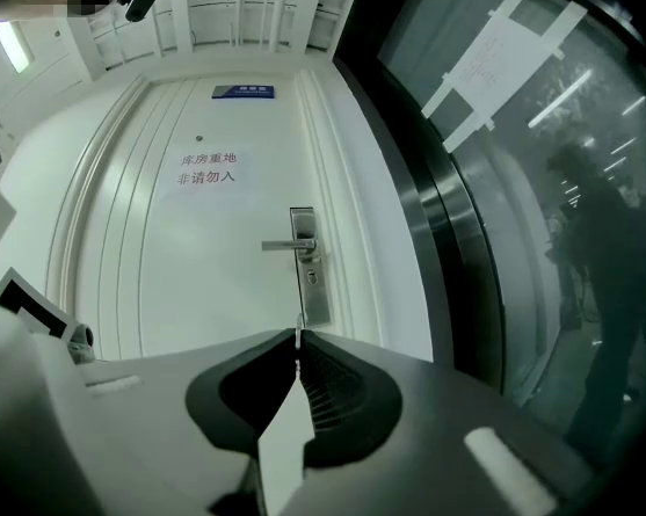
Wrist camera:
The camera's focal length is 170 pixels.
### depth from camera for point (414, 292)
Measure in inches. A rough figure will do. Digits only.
20

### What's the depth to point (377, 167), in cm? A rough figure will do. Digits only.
59

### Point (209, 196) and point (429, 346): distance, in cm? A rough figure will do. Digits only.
80

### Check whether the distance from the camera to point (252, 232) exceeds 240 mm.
yes

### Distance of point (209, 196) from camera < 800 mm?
yes

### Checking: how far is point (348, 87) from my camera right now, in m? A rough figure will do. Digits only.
0.72

